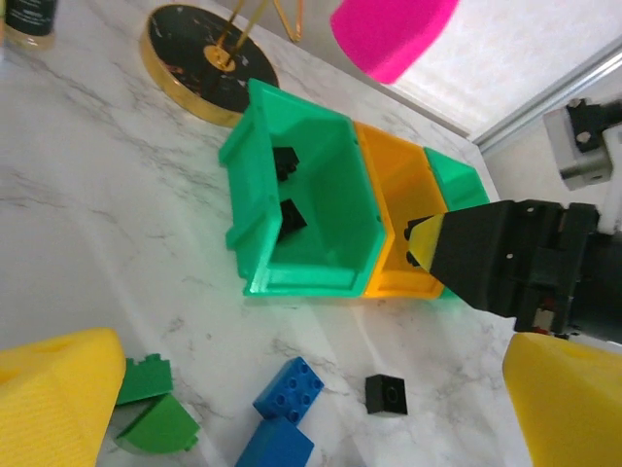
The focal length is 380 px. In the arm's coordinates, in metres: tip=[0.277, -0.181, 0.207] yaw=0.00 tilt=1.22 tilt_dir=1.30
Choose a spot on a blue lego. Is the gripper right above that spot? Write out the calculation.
Blue lego: pixel (294, 388)
Where the gripper would land: (133, 425)
Gap right in the picture ≈ 0.108 m
Gap up in the picture ≈ 0.036 m
Picture right, in the arm's axes = (cos(yaw), sin(yaw)) = (cos(0.00), sin(0.00)) = (1.000, 0.000)
Picture up, in the arm's axes = (-sin(yaw), cos(yaw)) = (0.000, 1.000)
Move = gap right × picture right + gap up × picture up = 0.108 × (1.000, 0.000) + 0.036 × (0.000, 1.000) = (0.108, 0.036) m
Target = tip + move = (0.277, -0.181) + (0.108, 0.036) = (0.385, -0.145) m
Length of the move = √(0.108² + 0.036²) = 0.114 m
Lined up (within 0.02 m)? 0.114 ≥ 0.02, so no
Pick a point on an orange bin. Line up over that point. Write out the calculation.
Orange bin: pixel (406, 190)
Where the gripper would land: (133, 425)
Gap right in the picture ≈ 0.246 m
Gap up in the picture ≈ 0.284 m
Picture right, in the arm's axes = (cos(yaw), sin(yaw)) = (cos(0.00), sin(0.00)) = (1.000, 0.000)
Picture up, in the arm's axes = (-sin(yaw), cos(yaw)) = (0.000, 1.000)
Move = gap right × picture right + gap up × picture up = 0.246 × (1.000, 0.000) + 0.284 × (0.000, 1.000) = (0.246, 0.284) m
Target = tip + move = (0.277, -0.181) + (0.246, 0.284) = (0.523, 0.103) m
Length of the move = √(0.246² + 0.284²) = 0.376 m
Lined up before moving (within 0.02 m)? 0.376 ≥ 0.02, so no
